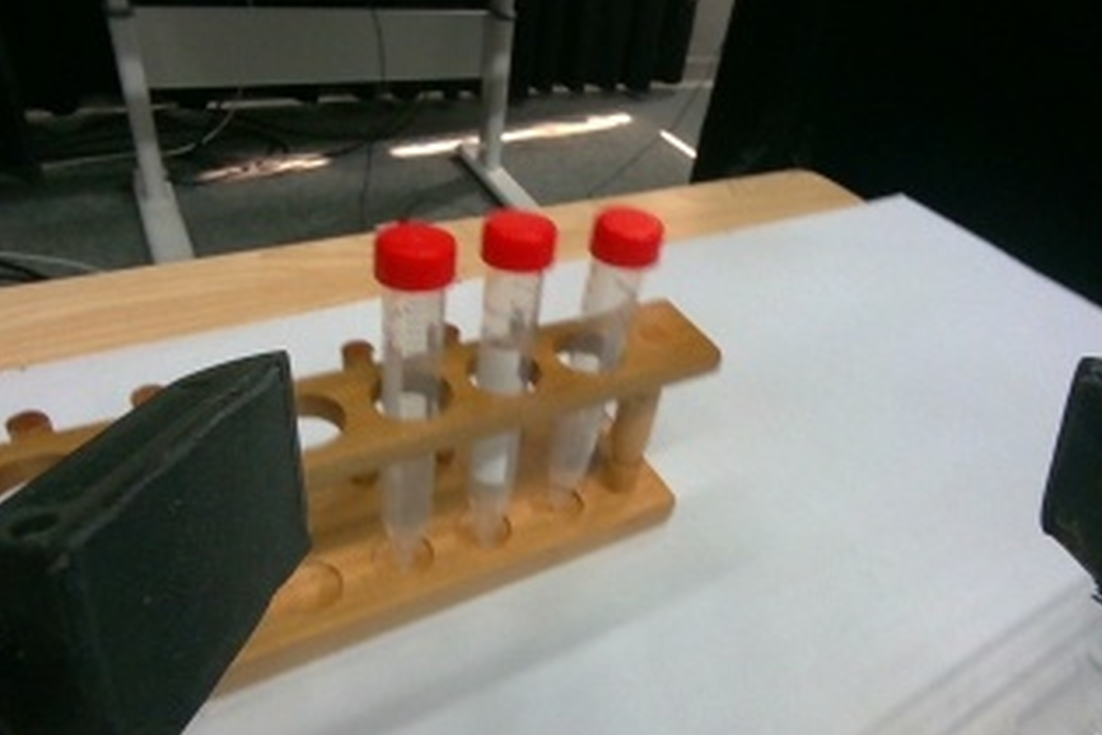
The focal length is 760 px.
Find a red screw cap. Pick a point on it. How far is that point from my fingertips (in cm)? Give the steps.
Where the fingertips would meet: at (666, 404), depth ≈ 11.4 cm
Red screw cap: at (624, 229), depth ≈ 21.6 cm
Ahead = object depth - fingertip depth = 21.6 - 11.4 = 10.2 cm
Right of the fingertips ≈ -0.3 cm
Down from the fingertips ≈ -4.3 cm
Straight-line distance = √(ahead² + right² + down²) = √(10.2² + (-0.3)² + (-4.3)²) = 11.1 cm
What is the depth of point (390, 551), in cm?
25.3
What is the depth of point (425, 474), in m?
0.23
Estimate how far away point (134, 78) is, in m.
1.38
